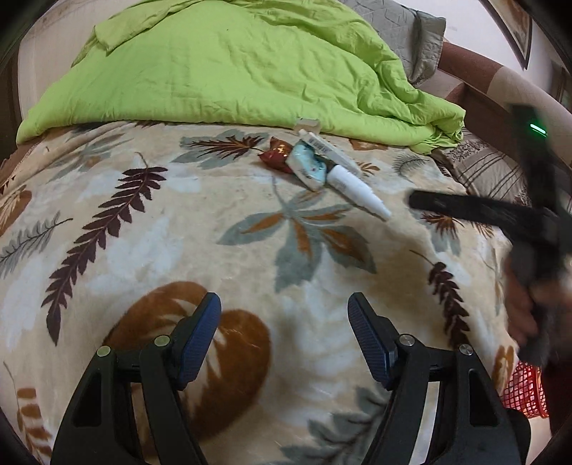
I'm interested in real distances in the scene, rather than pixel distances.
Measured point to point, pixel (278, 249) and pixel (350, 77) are 0.54 m apart.
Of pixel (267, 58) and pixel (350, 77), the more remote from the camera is pixel (350, 77).
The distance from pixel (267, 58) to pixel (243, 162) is 0.31 m.
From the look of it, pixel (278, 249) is 0.20 m from the camera.
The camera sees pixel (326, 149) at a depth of 0.28 m.
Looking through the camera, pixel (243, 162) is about 0.29 m away.
